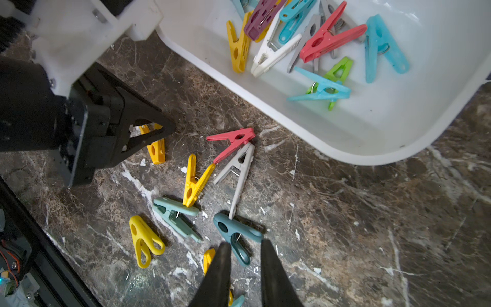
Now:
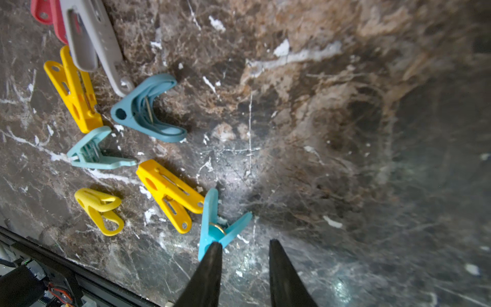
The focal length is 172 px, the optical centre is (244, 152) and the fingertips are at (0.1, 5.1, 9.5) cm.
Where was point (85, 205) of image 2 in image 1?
[137, 235]
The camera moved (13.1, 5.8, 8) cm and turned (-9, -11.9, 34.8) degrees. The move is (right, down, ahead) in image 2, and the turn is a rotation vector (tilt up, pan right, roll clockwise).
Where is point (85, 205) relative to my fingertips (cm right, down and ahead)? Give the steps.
Same point in image 1: (137, 235)
Lens distortion: small
With the camera's turn undone = (137, 235) rotated by (9, 11.9, -34.8) degrees = (233, 230)
Shift in x = 233 - 85 = 148 px
Pixels from centre = 233 - 244 = -11 px
Depth = (focal length * move right - pixels from centre * move ahead) / shift = (172 * 13.1 - (-11) * 8) / 148 = (2253.2 - (-88)) / 148 = 2341.2 / 148 = 15.8 cm
Right of the camera: about -14.6 cm
Down from the camera: about 4.6 cm
Offset = (right, down, depth) - fingertips = (-14.6, 4.6, 15.8) - (0.1, 5.1, 9.5) = (-14.7, -0.5, 6.3) cm
Is that point where the fingertips would close? no
